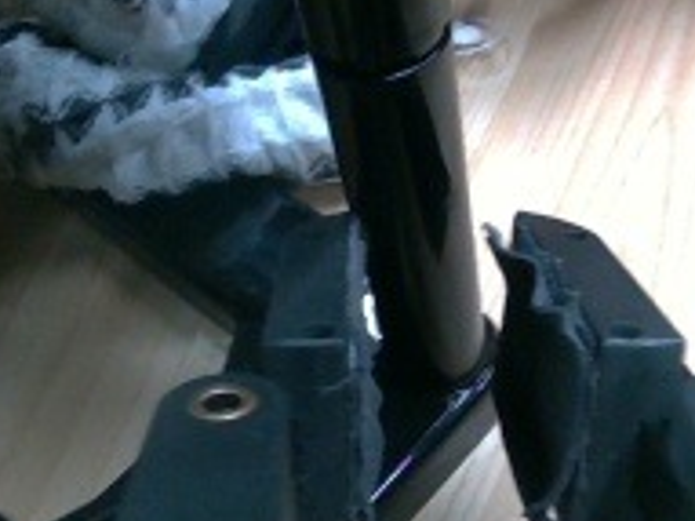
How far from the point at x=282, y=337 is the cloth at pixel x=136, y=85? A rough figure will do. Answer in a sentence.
The real-world distance between the cloth at pixel x=136, y=85 and the point at x=282, y=337 is approximately 10cm.
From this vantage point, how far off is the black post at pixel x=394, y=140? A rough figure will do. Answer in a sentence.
From the look of it, the black post at pixel x=394, y=140 is 9cm from the camera.
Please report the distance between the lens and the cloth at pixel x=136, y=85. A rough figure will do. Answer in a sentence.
The camera is separated from the cloth at pixel x=136, y=85 by 17cm.
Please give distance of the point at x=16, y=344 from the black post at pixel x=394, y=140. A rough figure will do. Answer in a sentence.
The distance from the point at x=16, y=344 to the black post at pixel x=394, y=140 is 12cm.
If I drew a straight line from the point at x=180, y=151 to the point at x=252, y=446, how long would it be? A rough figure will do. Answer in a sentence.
The point at x=180, y=151 and the point at x=252, y=446 sit about 11cm from each other.
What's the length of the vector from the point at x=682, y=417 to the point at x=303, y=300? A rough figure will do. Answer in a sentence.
In the real scene, the point at x=682, y=417 and the point at x=303, y=300 are separated by 4cm, point to point.
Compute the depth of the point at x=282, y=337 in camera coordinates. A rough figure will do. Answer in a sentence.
Measured from the camera, the point at x=282, y=337 is 8cm away.
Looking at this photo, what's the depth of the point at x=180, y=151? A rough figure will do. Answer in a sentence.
From the viewpoint of this photo, the point at x=180, y=151 is 17cm away.
